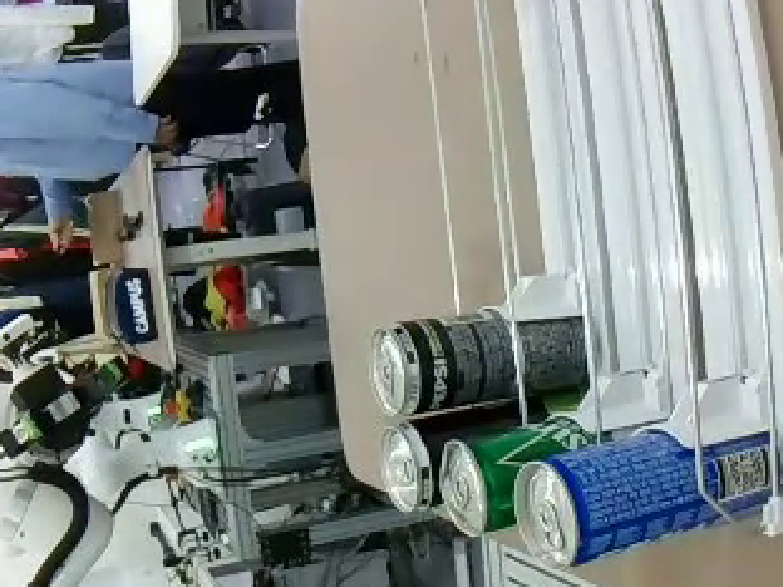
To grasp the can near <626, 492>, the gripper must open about 1.9 in.
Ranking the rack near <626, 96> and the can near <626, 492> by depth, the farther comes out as the rack.
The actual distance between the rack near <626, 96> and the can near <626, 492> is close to 10.0 in.
